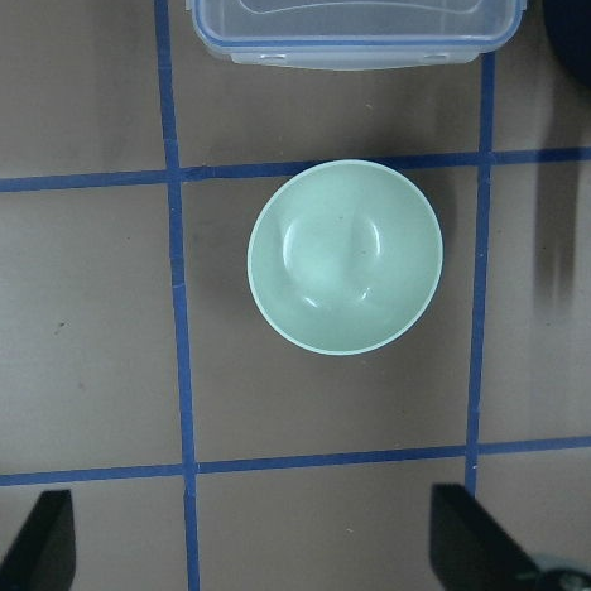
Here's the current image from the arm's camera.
To center on the green bowl @ (346, 246), the arm must translate right.
To bring the jaws onto the green bowl @ (346, 246) vertically in the wrist view, the gripper should travel 6.3 centimeters up.
Along the gripper's pointing direction, the green bowl @ (346, 246) lies ahead of the fingertips by 30.0 centimeters.
